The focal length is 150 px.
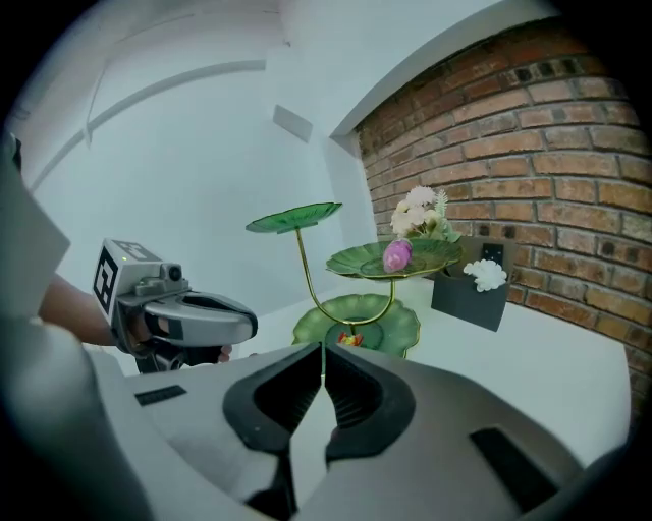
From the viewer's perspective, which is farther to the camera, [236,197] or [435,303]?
[236,197]

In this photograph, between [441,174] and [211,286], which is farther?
[211,286]

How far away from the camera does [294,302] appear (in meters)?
0.823

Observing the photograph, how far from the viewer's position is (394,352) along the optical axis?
21.8cm

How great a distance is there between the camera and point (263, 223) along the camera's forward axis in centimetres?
19.8

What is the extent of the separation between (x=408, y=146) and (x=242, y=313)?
704 mm

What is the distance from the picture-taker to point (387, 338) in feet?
0.868

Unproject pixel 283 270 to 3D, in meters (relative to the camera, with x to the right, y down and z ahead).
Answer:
(-0.219, 0.014, 0.771)

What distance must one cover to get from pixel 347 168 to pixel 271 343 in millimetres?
791

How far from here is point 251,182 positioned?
0.649m

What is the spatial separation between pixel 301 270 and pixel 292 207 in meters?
0.328

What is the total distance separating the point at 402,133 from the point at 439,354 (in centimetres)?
70.3

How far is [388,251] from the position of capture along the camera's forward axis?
0.204 metres

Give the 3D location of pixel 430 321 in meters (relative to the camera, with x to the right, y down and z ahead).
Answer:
(0.228, 0.118, 0.293)

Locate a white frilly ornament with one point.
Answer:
(485, 272)

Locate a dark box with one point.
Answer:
(470,298)

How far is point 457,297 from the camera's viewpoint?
0.868 ft

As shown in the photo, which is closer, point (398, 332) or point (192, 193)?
point (398, 332)

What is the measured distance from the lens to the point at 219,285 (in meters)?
0.672
